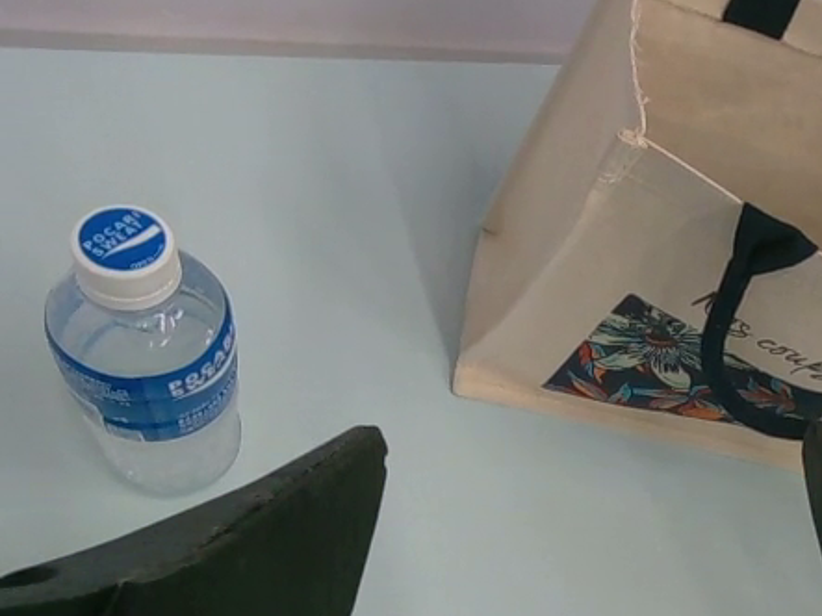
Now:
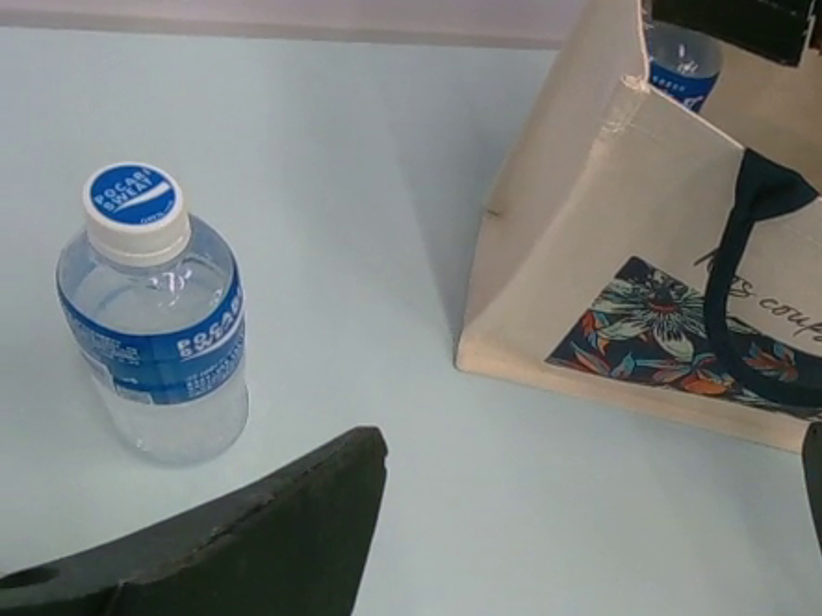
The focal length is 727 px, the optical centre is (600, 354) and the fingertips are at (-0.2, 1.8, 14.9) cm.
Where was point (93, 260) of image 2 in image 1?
[80, 299]
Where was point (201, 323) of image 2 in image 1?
[193, 364]
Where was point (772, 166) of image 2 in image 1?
[771, 221]
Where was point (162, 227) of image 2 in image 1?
[152, 272]
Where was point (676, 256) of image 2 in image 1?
[673, 296]
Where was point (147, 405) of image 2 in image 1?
[138, 442]
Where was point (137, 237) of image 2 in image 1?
[127, 282]
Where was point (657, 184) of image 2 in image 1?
[655, 229]
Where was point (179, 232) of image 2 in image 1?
[169, 275]
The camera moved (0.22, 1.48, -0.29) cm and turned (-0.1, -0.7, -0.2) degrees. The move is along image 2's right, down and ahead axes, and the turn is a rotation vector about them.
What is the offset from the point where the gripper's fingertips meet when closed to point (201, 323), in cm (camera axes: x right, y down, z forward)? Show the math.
Match in image 1: (193, 364)
Lens distortion: small
With the camera's turn undone = (193, 364) rotated by (0.1, 0.7, 0.2) degrees = (205, 361)
Disparity in y = 361 − 323 = 38 px
Pixels from centre = 361 − 354 = 7 px
Depth = (focal length × move down − pixels from centre × move ahead) ÷ disparity = (727 × 1.48 − 7 × (-0.29)) ÷ 38 = (1075.96 − (-2.03)) ÷ 38 = 1077.99 ÷ 38 = 28.4 cm
Right of the camera = (x − centre x) × depth ÷ focal length = (201 − 600) × 28.4 ÷ 727 = -15.6 cm
Down from the camera = (y − centre y) × depth ÷ focal length = (323 − 354) × 28.4 ÷ 727 = -1.2 cm
From the fingertips = (right, down, depth) − fingertips = (-15.6, -1.2, 28.4) − (-0.2, 1.8, 14.9) = (-15.4, -3.0, 13.5) cm
Is that point where the fingertips would close? no
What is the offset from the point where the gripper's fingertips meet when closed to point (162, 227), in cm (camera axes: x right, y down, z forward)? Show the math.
Match in image 1: (152, 272)
Lens distortion: small
With the camera's turn undone = (152, 272) rotated by (0.1, 0.7, 0.2) degrees = (164, 270)
Disparity in y = 270 − 227 = 43 px
Pixels from centre = 270 − 354 = -84 px
Depth = (focal length × move down − pixels from centre × move ahead) ÷ disparity = (727 × 1.48 − (-84) × (-0.29)) ÷ 43 = (1075.96 − 24.36) ÷ 43 = 1051.6 ÷ 43 = 24.5 cm
Right of the camera ≈ -15.0 cm
Down from the camera ≈ -4.4 cm
From the fingertips = (right, down, depth) − fingertips = (-15.0, -4.4, 24.5) − (-0.2, 1.8, 14.9) = (-14.8, -6.2, 9.6) cm
Is that point where the fingertips would close? no
